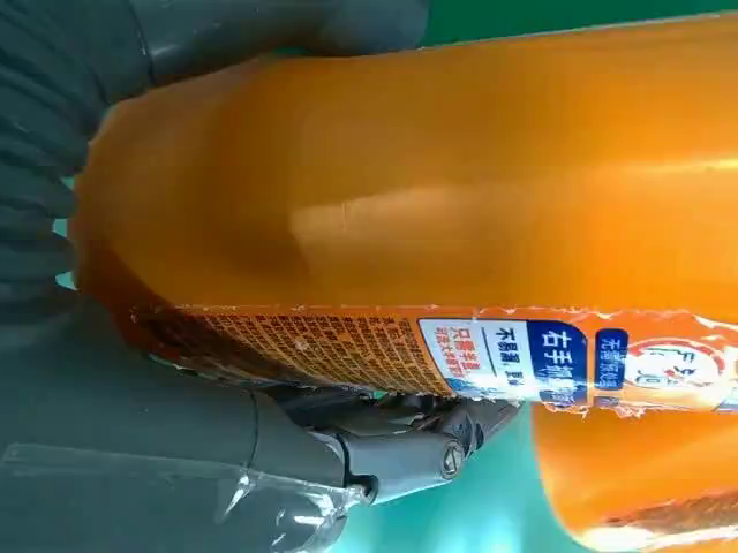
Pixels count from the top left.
distance camera to the spot at pixel column 567, row 266 = 7.0 cm.
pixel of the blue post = No blue post in view.
pixel of the bottle = column 527, row 173
